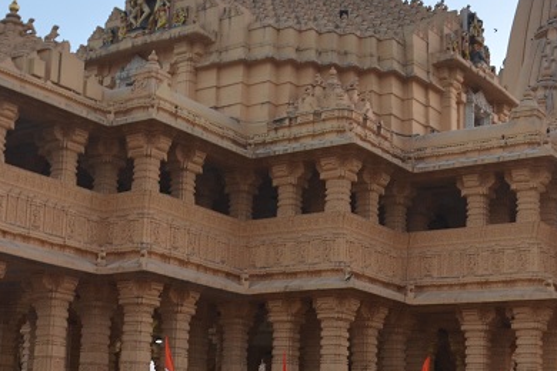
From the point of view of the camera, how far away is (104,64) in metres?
40.0

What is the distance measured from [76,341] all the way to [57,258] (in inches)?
334

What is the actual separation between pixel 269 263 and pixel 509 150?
24.4 feet

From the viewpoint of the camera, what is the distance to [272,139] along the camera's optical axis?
33.3 meters

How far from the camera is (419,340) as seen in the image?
35.6 meters

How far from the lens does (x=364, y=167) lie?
33223 mm

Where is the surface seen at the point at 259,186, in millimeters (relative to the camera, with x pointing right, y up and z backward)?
(-616, -26, -36190)

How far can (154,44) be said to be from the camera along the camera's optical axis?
39.2 metres

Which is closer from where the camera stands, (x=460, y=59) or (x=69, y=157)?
(x=69, y=157)

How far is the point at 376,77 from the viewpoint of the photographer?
37.9 meters

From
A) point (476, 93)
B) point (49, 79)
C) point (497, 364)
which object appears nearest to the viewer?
point (49, 79)

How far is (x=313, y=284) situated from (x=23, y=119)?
355 inches

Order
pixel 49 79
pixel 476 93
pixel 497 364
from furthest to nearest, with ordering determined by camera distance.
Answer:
pixel 476 93 → pixel 497 364 → pixel 49 79

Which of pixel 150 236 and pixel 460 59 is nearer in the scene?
pixel 150 236

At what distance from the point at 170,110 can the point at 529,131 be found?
9950 millimetres

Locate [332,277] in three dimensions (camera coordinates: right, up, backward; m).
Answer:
(1.46, -2.52, -31.07)

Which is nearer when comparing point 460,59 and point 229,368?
point 229,368

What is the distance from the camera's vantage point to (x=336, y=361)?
3149 cm

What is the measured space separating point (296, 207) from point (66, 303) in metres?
7.73

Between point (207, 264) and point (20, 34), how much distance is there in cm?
794

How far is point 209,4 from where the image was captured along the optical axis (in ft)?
129

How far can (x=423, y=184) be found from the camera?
118 ft

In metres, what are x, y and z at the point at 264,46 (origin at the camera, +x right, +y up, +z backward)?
(-0.45, 4.57, -37.66)
